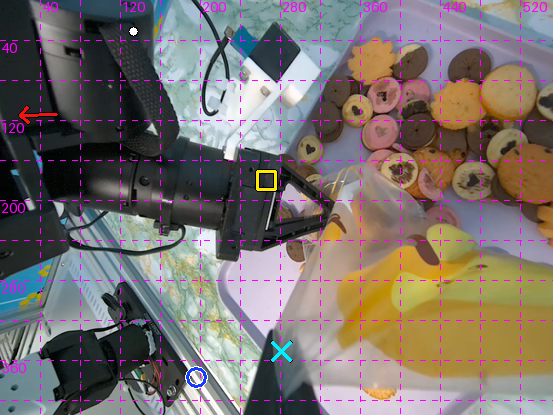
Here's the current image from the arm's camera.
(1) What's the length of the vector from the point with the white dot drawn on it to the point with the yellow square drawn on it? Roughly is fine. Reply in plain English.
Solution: 9 cm
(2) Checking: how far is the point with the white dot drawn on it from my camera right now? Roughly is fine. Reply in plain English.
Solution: Depth: 11 cm.
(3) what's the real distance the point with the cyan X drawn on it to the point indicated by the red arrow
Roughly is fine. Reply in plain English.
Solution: ~14 cm
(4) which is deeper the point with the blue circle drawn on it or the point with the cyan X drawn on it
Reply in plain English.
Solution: Farther: the point with the blue circle drawn on it
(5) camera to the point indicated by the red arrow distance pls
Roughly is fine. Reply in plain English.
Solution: About 11 cm from the camera.
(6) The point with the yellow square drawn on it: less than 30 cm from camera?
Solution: yes
